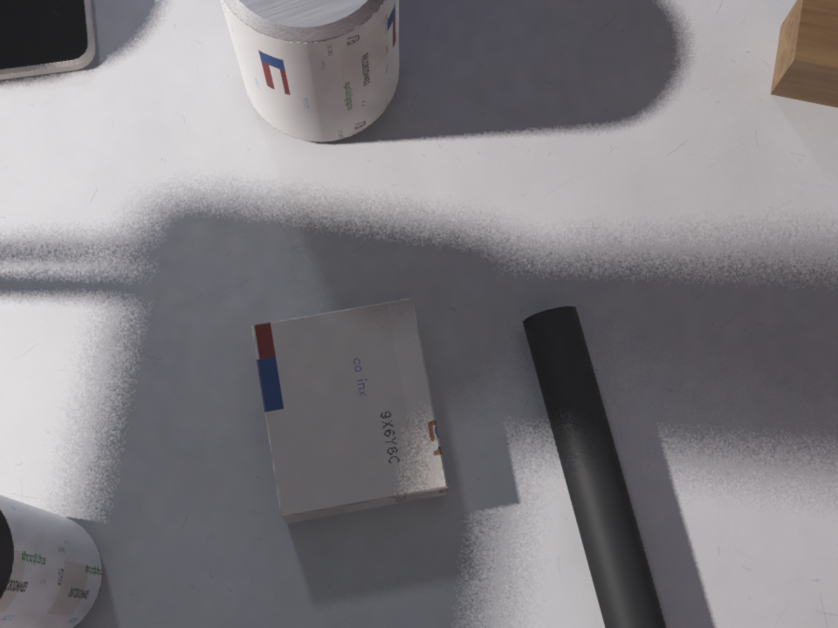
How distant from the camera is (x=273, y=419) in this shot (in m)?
0.524

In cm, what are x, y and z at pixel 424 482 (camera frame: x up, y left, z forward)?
(-7.1, -0.2, 51.8)

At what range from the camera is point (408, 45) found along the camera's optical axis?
599 millimetres

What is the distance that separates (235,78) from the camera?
59.3 centimetres

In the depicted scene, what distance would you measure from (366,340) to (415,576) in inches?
4.12

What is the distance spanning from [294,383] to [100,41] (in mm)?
202

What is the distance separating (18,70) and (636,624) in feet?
1.237

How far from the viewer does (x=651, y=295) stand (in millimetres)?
569

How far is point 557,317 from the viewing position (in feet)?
1.771

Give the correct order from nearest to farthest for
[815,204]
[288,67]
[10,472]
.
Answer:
[288,67], [10,472], [815,204]

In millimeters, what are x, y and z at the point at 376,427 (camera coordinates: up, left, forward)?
(-48, 18, 523)

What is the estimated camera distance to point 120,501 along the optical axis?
1.780ft

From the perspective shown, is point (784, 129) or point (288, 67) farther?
point (784, 129)

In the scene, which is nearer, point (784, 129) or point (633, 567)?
point (633, 567)

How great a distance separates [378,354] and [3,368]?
172mm

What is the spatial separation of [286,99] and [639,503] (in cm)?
23.5

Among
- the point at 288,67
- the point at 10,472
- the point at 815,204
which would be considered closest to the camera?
the point at 288,67

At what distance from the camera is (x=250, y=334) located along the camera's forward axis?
0.562 m

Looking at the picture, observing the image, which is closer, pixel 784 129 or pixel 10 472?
pixel 10 472

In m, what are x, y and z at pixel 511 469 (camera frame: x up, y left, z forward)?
(-0.069, -0.041, 0.548)

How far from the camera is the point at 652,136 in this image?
589mm

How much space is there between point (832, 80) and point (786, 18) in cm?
4.5

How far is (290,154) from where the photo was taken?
0.584 metres
